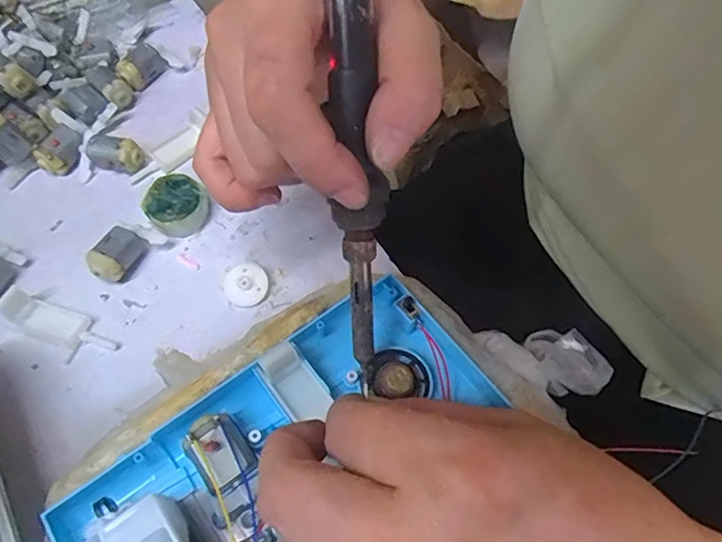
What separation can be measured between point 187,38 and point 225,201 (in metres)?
0.210

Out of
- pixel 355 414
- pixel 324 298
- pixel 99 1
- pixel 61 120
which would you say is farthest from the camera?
pixel 99 1

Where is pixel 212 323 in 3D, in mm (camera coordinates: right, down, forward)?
(-76, 27, 267)

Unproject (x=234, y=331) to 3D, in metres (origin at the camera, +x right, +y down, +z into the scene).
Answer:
(-0.065, 0.031, 0.266)

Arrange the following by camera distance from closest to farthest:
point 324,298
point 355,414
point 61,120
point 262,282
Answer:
point 355,414
point 324,298
point 262,282
point 61,120

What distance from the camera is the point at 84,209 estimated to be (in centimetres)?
29.9

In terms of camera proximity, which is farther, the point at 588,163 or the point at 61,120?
the point at 61,120

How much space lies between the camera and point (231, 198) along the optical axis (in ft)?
0.703

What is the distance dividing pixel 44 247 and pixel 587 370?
0.283 m

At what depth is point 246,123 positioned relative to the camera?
184mm

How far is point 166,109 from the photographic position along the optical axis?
1.103 ft

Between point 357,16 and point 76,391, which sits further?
point 76,391

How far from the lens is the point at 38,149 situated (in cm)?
29.6

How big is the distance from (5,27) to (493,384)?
36.3 cm

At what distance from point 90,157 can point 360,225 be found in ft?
0.659

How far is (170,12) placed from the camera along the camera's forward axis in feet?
1.243

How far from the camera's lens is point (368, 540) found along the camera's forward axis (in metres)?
0.134

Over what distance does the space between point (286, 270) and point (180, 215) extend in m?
0.064

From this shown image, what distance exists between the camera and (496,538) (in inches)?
5.12

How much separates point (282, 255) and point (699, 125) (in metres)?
0.196

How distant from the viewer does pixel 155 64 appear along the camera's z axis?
0.340 meters

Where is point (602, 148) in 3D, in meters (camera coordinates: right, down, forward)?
(0.094, -0.047, 0.205)
